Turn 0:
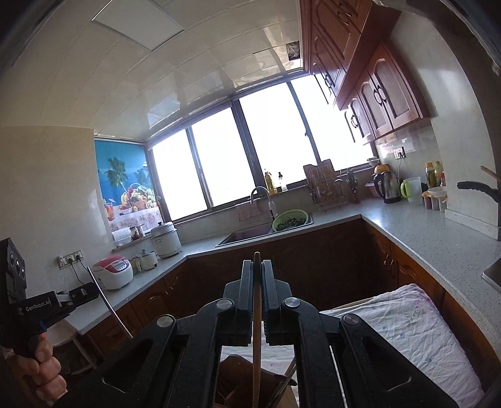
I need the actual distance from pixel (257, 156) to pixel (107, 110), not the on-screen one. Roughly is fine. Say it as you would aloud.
Five feet
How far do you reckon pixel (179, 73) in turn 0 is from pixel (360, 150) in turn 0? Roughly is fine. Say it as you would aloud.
Six feet
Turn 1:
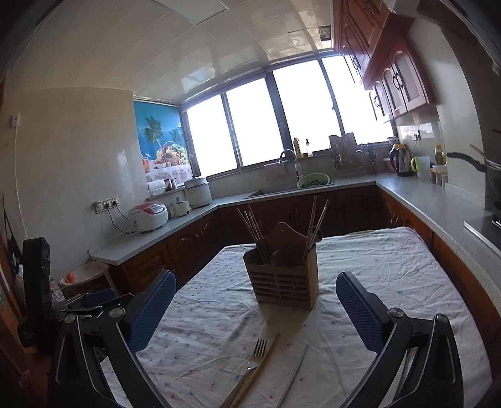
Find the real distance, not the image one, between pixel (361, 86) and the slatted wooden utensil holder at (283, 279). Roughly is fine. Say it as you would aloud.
Six feet
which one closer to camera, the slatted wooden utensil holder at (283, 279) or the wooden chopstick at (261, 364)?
The wooden chopstick
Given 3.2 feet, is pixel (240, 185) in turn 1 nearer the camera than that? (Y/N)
N
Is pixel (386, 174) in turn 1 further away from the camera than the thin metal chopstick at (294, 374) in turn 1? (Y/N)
Y
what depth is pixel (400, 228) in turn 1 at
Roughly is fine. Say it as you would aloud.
Two feet
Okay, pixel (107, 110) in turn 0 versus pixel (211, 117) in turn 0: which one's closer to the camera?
Pixel (107, 110) in turn 0
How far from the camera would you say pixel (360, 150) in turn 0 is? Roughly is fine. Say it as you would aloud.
Six feet
